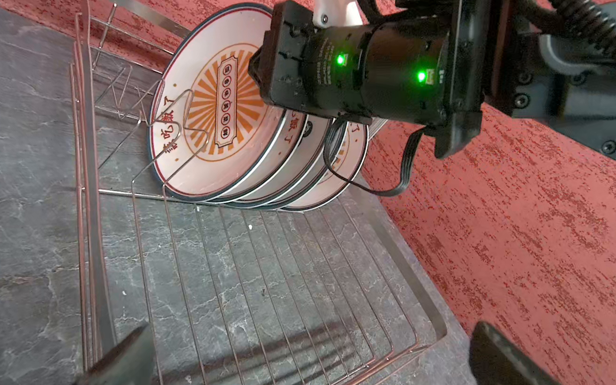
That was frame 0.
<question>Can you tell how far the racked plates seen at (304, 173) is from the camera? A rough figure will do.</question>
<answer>32 centimetres.</answer>
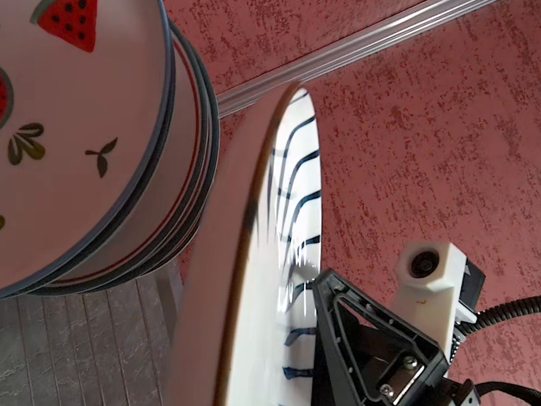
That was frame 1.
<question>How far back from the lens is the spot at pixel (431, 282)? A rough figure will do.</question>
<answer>28 centimetres.</answer>
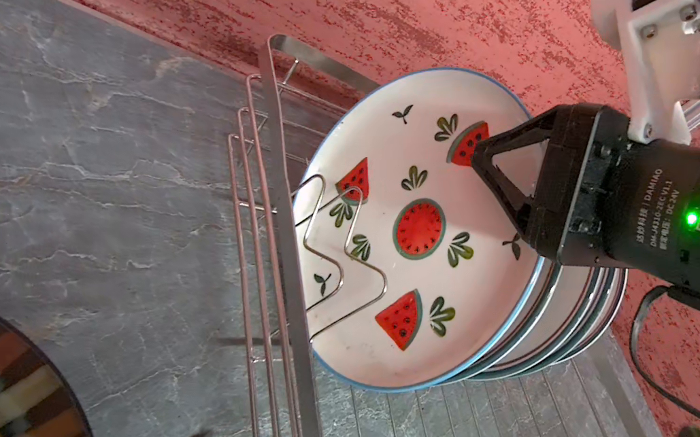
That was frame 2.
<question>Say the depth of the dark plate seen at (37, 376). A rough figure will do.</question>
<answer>24 centimetres.</answer>
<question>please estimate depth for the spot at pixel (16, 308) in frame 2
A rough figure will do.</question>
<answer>27 centimetres.</answer>
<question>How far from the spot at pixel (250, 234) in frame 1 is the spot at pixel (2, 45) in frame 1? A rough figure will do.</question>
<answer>18 centimetres.</answer>
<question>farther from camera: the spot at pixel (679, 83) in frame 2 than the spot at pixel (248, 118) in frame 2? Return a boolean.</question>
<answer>False</answer>
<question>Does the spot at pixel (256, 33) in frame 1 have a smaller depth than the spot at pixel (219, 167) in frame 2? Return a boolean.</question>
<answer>False</answer>
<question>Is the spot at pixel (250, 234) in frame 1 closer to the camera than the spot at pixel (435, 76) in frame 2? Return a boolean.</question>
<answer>True</answer>
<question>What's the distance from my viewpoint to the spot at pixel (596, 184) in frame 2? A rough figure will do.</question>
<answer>18 centimetres.</answer>
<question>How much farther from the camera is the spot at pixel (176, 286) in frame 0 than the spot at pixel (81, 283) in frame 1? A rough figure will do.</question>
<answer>8 centimetres.</answer>
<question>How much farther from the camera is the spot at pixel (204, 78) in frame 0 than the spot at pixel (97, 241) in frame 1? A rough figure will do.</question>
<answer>19 centimetres.</answer>
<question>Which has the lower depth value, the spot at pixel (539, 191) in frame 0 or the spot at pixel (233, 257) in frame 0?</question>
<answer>The spot at pixel (233, 257) in frame 0.</answer>
